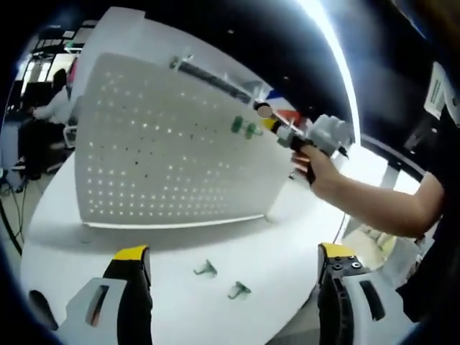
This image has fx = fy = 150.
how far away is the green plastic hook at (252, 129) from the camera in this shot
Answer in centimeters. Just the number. 40
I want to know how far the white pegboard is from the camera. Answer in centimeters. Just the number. 27
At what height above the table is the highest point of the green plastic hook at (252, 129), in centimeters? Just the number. 33
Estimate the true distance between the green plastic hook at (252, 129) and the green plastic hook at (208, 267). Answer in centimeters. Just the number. 37
